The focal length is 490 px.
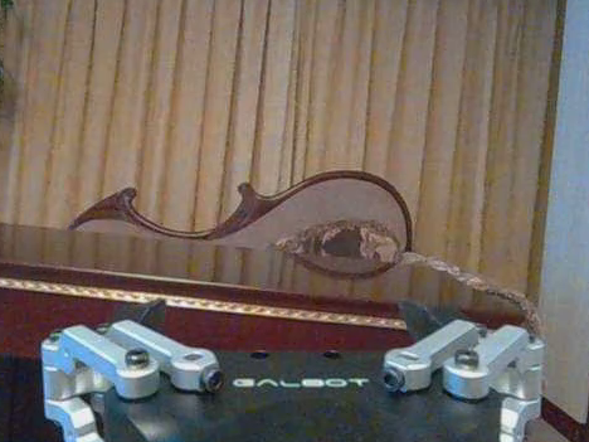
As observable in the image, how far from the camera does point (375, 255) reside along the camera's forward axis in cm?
207.3

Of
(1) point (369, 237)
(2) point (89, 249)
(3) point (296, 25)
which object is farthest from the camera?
(3) point (296, 25)

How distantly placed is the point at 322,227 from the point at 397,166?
100.1 centimetres

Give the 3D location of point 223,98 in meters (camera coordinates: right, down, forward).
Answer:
(-0.415, -0.715, 2.827)

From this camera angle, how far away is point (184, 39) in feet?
9.18

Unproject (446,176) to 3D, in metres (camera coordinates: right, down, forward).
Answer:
(0.887, -0.262, 2.947)

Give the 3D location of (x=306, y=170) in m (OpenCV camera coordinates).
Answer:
(0.068, -0.299, 2.902)

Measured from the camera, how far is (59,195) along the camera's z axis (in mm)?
2834

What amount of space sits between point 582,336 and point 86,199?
262.0 cm

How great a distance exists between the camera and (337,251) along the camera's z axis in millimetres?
2069

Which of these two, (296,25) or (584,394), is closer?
(584,394)

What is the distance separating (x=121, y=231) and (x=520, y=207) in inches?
88.95

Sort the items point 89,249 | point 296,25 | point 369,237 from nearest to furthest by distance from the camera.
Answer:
point 89,249, point 369,237, point 296,25

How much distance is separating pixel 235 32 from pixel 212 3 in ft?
0.73

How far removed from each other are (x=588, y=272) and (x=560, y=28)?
1570mm

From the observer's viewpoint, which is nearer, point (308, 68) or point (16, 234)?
point (16, 234)

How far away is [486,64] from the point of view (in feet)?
9.56

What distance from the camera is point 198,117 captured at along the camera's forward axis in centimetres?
282.6

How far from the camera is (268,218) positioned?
2.36 meters

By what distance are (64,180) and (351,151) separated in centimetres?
171.1

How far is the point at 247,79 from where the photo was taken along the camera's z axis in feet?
9.22

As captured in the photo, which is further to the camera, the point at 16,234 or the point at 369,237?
the point at 369,237

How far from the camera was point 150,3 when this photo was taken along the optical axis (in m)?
2.78
